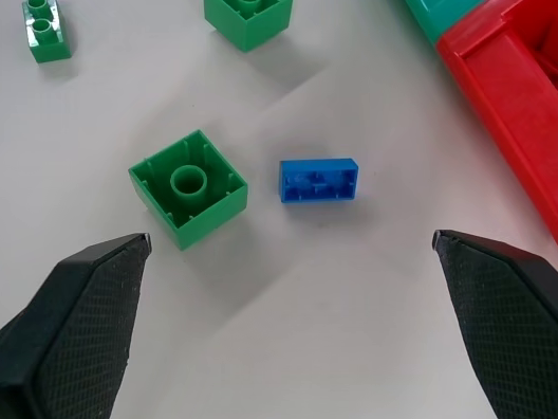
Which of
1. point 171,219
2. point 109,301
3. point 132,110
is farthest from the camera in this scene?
point 132,110

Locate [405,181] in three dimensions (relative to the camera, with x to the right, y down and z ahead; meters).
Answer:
(0.058, -0.013, 0.191)

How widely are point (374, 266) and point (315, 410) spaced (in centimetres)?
6.0

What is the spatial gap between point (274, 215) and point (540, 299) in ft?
0.40

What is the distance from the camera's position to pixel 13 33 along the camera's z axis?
21.3cm

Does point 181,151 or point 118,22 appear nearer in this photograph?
point 181,151

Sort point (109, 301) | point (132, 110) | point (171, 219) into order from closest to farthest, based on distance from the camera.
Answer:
point (109, 301), point (171, 219), point (132, 110)

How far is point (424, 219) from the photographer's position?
0.602 ft

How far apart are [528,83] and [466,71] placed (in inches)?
0.95

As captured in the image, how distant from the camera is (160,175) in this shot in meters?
0.17

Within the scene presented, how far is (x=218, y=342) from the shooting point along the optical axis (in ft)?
0.50

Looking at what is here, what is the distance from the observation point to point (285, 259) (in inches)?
6.73

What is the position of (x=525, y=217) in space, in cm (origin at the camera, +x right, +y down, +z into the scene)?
(11.3, 0.4, 19.0)

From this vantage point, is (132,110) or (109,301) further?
(132,110)

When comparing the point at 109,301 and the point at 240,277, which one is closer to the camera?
the point at 109,301

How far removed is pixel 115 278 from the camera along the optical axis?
81mm

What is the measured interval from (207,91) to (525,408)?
0.599ft

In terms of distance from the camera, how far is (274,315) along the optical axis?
161 mm

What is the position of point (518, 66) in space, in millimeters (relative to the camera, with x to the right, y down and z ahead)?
(96, -57, 166)

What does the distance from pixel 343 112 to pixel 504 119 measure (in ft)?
0.23

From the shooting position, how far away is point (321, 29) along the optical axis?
0.23 m

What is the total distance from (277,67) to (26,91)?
12.3cm

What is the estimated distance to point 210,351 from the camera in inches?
5.95
